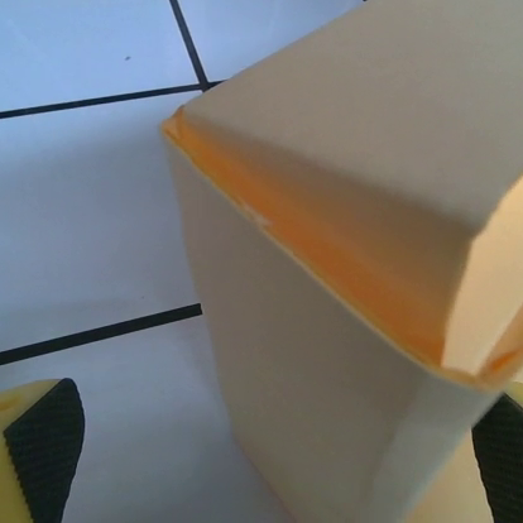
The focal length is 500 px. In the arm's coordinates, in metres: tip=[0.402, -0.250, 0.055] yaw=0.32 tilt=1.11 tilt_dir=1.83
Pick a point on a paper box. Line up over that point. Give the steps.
Paper box: at (389, 182)
Where the gripper would land: (278, 404)
Error right in the image ≈ 0.006 m
Error up in the image ≈ 0.009 m
Image right, in the arm's axes = (cos(yaw), sin(yaw)) = (cos(0.32), sin(0.32)) = (0.949, 0.315)
Image up, in the arm's axes = (-sin(yaw), cos(yaw)) = (-0.315, 0.949)
Move = error right * image right + error up * image up = 0.006 * (0.949, 0.315) + 0.009 * (-0.315, 0.949) = (0.003, 0.010) m
Goal = tip + move = (0.402, -0.250) + (0.003, 0.010) = (0.405, -0.240) m
Length of the move = sqrt(0.003^2 + 0.010^2) = 0.010 m
Lined up before moving (within 0.02 m)? 0.010 < 0.02, so yes
